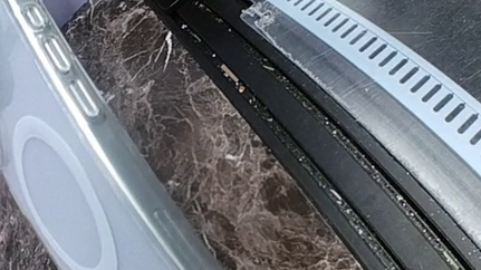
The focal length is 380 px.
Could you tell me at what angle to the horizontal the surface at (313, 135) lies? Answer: 2 deg
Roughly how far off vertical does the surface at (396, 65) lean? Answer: 90 deg
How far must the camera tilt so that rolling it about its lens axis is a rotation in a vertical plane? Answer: 50 deg
